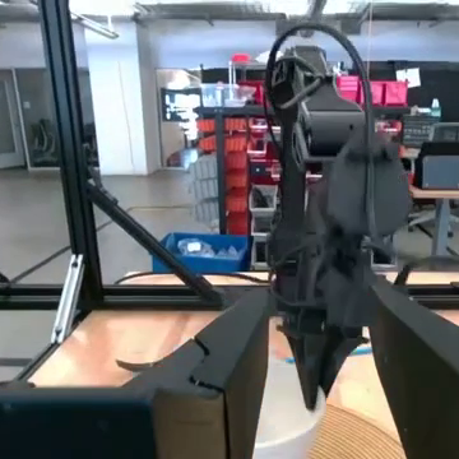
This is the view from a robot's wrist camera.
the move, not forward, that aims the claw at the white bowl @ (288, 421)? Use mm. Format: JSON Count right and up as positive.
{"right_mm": 0, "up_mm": -258}

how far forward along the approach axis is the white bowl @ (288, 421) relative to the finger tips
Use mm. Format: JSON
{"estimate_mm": 211}

